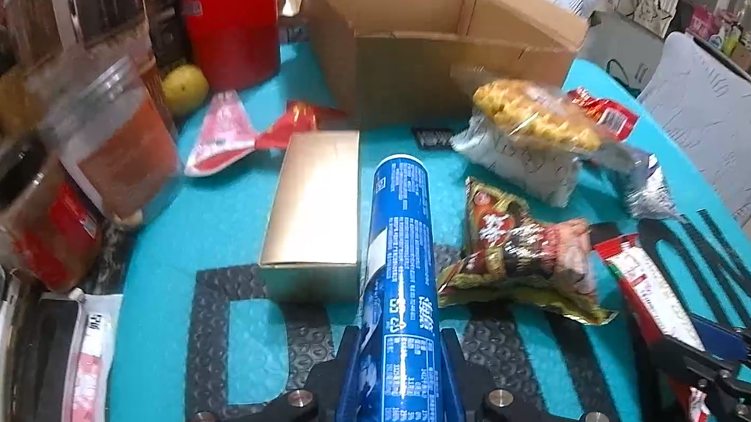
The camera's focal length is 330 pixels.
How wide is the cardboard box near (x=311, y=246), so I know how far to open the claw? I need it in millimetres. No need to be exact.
44 mm
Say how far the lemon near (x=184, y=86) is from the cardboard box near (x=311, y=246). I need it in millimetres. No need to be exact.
259 mm
